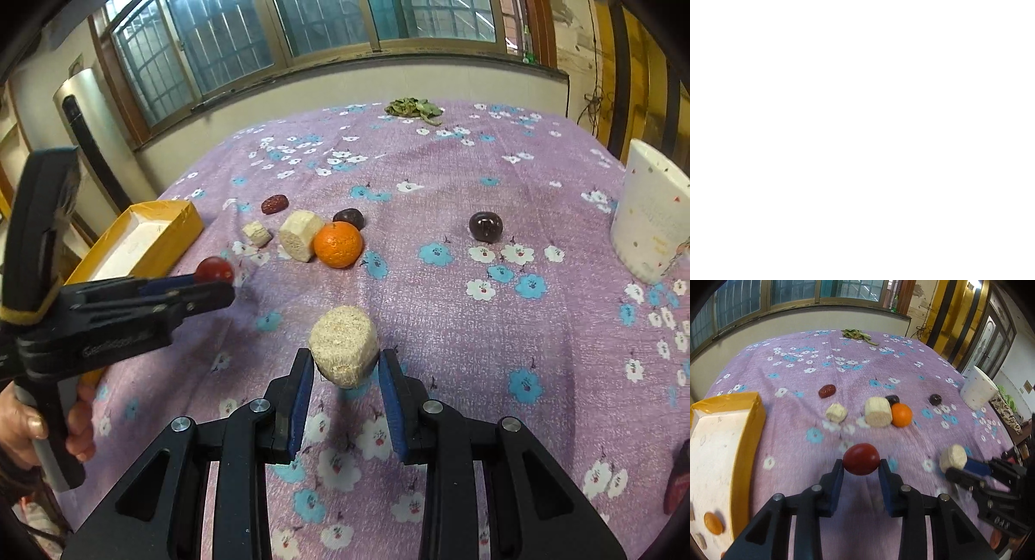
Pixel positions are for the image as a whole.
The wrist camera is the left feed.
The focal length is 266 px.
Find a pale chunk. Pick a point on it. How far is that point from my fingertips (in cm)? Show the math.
Where the fingertips would meet: at (345, 360), depth ≈ 12.9 cm
Pale chunk: at (344, 345), depth ≈ 11.1 cm
Forward = object depth − fingertip depth = 11.1 − 12.9 = -1.8 cm
Right of the fingertips ≈ -0.1 cm
Down from the fingertips ≈ -1.2 cm
Distance = √(forward² + right² + down²) = √((-1.8)² + (-0.1)² + (-1.2)²) = 2.2 cm
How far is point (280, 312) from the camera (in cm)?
18.6
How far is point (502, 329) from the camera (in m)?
0.140
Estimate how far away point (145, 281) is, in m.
0.157
